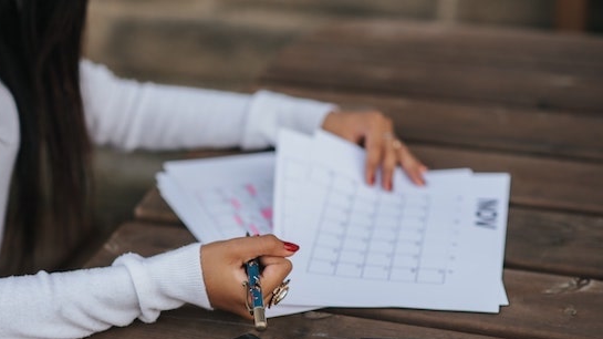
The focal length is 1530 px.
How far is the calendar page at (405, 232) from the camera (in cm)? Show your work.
Endpoints: (272, 220), (507, 220)
Physical size ≈ 24.3 cm
Size in the image = 507 - 272 = 235 px
Depth = focal length * physical size / size in the image = 1530 * 24.3 / 235 = 158.2 cm
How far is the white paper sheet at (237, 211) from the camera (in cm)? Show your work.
Endpoints: (226, 156), (271, 317)
Physical size ≈ 18.5 cm
Size in the image = sqrt((271 - 226)^2 + (317 - 156)^2) = 167 px
Depth = focal length * physical size / size in the image = 1530 * 18.5 / 167 = 169.5 cm
